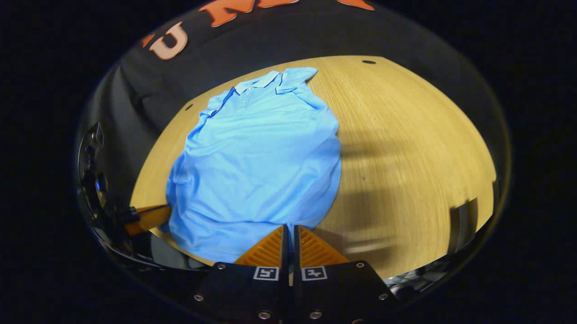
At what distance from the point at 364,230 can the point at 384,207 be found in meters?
0.034

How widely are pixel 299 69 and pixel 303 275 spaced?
49.2cm

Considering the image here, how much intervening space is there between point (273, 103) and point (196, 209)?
260mm

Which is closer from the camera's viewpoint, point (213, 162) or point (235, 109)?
point (213, 162)

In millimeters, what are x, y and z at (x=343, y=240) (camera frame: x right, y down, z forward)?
(53, 87, 116)

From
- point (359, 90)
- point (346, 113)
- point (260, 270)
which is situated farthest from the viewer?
point (359, 90)

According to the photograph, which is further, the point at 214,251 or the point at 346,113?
the point at 346,113

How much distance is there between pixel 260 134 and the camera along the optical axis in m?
0.229

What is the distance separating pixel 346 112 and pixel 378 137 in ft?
0.242

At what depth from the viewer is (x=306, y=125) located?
21.3cm

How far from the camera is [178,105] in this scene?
60.1 centimetres

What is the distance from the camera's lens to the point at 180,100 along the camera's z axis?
0.582 metres

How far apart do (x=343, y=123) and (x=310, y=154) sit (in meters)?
0.082

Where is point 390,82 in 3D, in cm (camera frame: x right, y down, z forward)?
(25.3, -22.7, 24.4)

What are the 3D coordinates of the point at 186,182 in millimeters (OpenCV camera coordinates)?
(-175, 40, 207)

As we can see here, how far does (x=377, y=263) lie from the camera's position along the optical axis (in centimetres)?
8.9

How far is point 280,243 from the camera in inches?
4.13

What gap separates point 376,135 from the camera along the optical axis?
0.572ft

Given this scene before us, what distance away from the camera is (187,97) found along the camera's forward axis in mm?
598

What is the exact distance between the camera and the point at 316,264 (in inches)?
2.87

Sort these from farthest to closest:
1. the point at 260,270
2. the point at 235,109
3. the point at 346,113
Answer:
the point at 235,109, the point at 346,113, the point at 260,270

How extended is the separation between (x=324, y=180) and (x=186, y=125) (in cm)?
50.7

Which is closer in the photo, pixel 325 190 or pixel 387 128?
pixel 325 190
